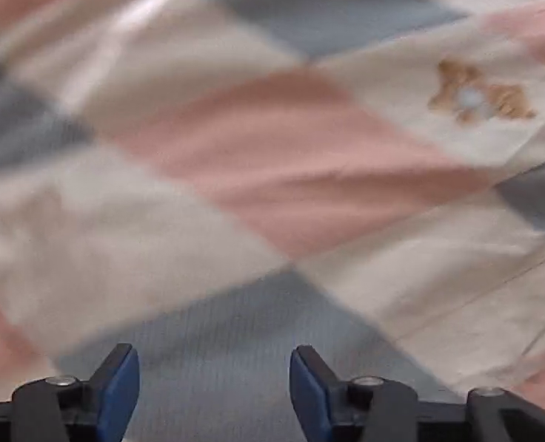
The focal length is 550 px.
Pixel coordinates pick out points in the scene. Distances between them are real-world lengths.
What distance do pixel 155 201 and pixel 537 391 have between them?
233mm

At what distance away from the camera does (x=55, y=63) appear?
1.017ft

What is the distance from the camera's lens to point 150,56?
0.314 metres

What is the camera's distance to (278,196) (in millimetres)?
281

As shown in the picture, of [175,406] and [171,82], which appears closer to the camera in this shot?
[175,406]

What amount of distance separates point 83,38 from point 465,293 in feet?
0.885

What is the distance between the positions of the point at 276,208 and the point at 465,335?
0.120 m

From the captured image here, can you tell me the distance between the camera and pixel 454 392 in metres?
0.263

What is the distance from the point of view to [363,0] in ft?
1.121

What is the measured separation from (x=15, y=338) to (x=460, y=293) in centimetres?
22.9

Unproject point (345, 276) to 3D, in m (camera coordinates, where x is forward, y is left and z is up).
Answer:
(0.270, -0.036, -0.027)

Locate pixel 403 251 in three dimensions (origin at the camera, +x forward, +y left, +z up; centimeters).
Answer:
(28.2, -6.8, -1.6)

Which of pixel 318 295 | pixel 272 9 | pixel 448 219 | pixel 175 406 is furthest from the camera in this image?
pixel 272 9

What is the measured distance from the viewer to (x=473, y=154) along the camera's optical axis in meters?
0.312

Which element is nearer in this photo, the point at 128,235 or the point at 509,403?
the point at 509,403

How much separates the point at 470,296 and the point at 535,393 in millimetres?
70

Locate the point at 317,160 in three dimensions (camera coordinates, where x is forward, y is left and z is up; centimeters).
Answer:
(29.4, -2.4, 3.3)

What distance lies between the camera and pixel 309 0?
1.105ft

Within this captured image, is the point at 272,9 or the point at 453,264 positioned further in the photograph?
the point at 272,9

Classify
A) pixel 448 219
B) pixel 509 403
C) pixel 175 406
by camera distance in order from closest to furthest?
pixel 509 403, pixel 175 406, pixel 448 219

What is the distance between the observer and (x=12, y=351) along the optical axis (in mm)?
242

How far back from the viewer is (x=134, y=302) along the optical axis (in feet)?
0.818

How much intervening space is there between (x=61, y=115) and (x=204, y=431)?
0.192 m
